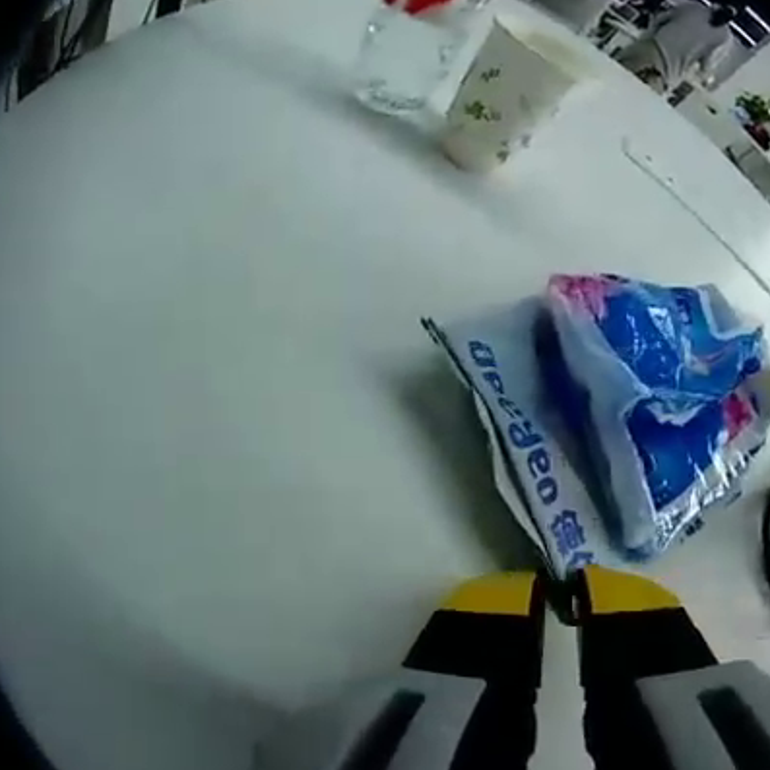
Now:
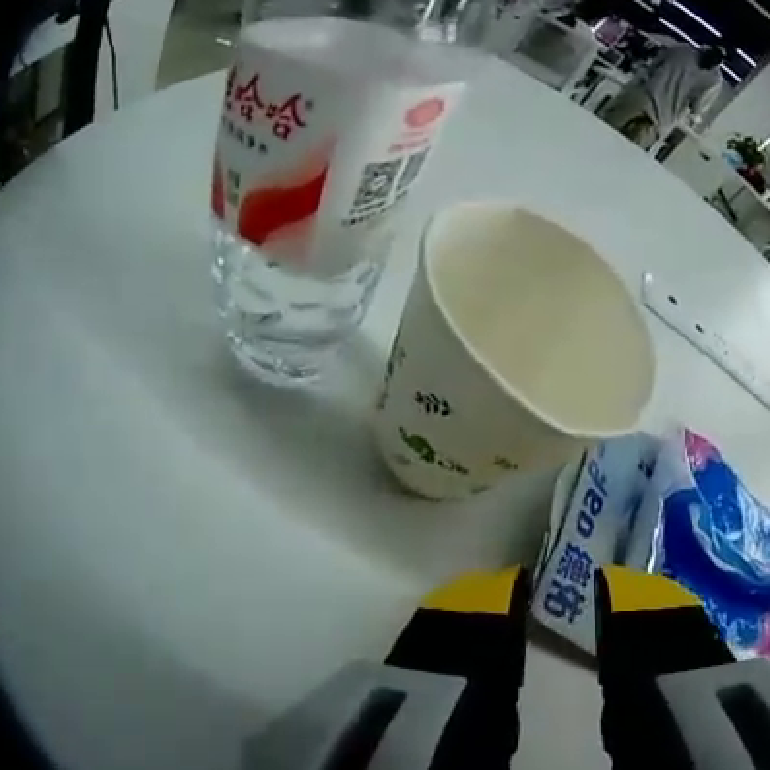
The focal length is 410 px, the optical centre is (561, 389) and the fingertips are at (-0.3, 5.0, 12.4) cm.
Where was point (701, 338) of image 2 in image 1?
[671, 185]
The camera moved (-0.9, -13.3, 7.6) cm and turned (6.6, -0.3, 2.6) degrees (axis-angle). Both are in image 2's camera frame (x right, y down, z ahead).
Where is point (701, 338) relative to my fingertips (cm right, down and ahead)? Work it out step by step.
Match in image 1: (671, 185)
Lens distortion: too large to triangulate
Depth ≈ 34.1 cm
Right of the camera ≈ 12.2 cm
Down from the camera ≈ -4.5 cm
Offset = (right, down, depth) - fingertips = (12.2, -4.5, 34.1) - (-0.3, 5.0, 12.4) = (12.5, -9.5, 21.7) cm
Would closing now pinch that exact spot? no
